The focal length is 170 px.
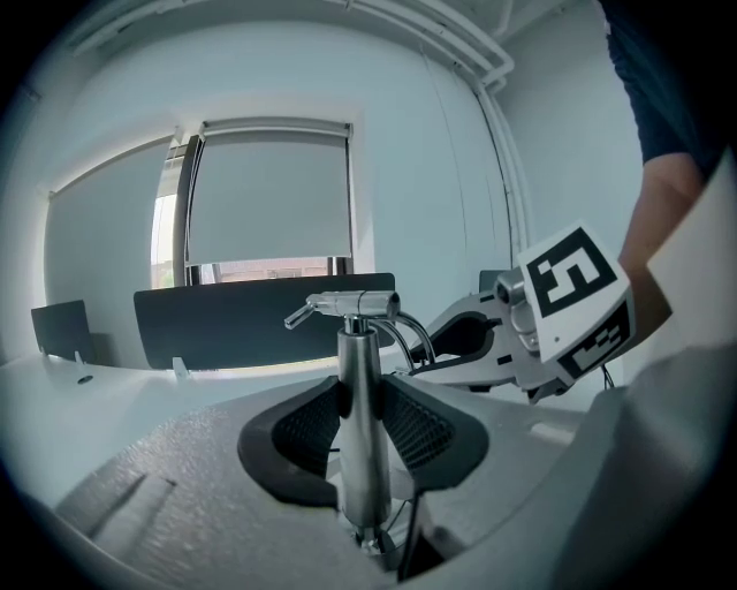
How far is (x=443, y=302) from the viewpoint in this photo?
76.3 cm

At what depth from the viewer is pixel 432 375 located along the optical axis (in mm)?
140

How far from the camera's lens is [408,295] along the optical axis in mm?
682

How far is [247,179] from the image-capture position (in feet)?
1.903

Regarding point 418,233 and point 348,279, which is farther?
point 418,233

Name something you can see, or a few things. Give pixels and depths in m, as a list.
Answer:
- pivot joint [351,305]: 0.096 m

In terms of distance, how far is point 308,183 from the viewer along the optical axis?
0.681 m

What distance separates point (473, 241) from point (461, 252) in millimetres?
136

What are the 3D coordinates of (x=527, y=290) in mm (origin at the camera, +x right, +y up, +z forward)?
(112, 1, 96)

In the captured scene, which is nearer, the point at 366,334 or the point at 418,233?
the point at 366,334

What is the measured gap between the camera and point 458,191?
77.9 cm

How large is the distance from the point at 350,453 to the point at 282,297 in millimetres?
409

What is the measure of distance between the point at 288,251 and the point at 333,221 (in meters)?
0.238

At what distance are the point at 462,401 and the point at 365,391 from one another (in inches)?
2.20

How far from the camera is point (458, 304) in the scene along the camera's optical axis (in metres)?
0.171

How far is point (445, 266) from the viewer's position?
29.65 inches

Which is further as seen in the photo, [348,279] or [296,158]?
[296,158]

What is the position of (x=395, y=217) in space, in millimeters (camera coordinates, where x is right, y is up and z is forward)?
(110, 295, 645)
